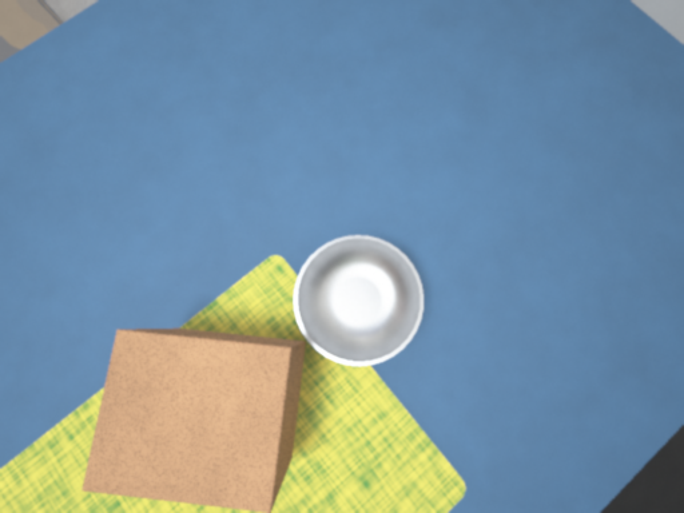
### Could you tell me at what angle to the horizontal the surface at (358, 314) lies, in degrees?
0

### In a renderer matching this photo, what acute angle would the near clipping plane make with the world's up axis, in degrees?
79

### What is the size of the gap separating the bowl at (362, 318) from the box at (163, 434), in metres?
0.006

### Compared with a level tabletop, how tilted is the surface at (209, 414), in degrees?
0

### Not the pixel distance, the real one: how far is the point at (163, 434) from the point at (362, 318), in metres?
0.190

